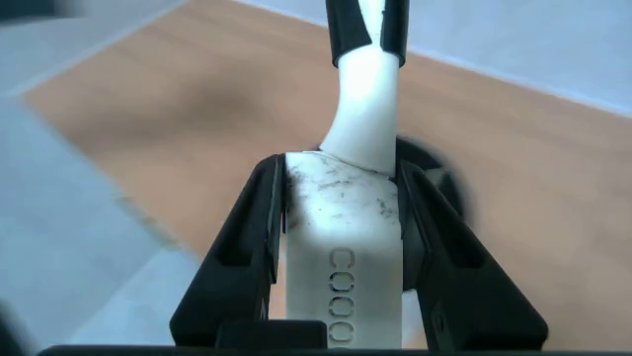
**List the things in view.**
Black gripper jaws, a white object with a black part at the top, a brown surface and a pale grey background.

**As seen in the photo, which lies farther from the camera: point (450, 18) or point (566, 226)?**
point (450, 18)

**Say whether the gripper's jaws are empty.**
No, they aren't empty.

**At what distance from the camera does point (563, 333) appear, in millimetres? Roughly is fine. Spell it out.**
three hundred forty-three millimetres

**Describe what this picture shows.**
A black gripper holds a white object with raised lettering and a narrower neck above a blurry brown surface, with a pale grey area beyond it.

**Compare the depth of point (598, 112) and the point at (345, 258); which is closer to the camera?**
the point at (345, 258)

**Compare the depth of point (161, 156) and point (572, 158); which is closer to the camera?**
point (572, 158)

